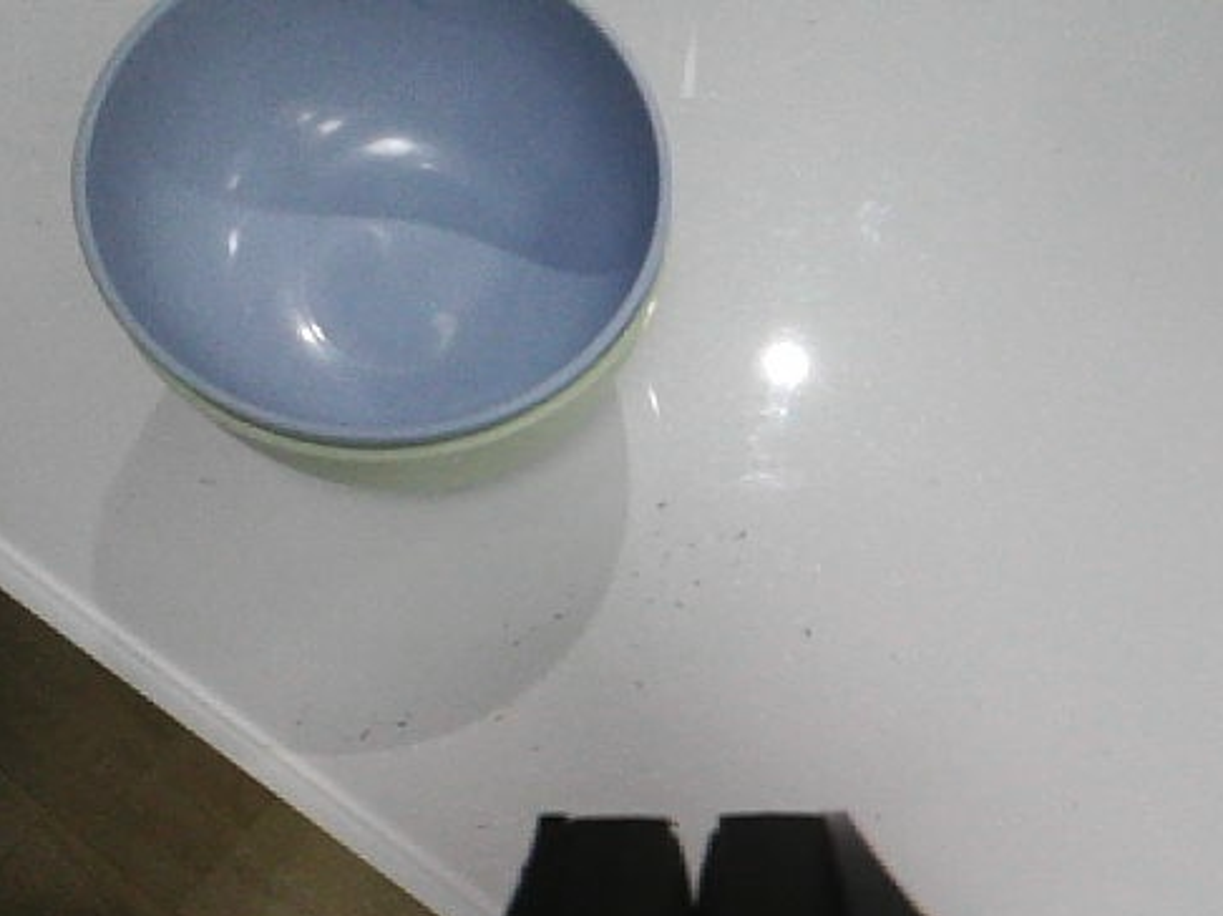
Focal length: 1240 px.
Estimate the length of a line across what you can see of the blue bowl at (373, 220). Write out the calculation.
Physical size ~ 13.2 cm
Edge pixels: (76, 225), (665, 225)
Apparent size = 665 - 76 = 589 px
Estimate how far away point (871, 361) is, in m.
0.36
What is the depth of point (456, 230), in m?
0.35
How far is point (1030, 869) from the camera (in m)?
0.31
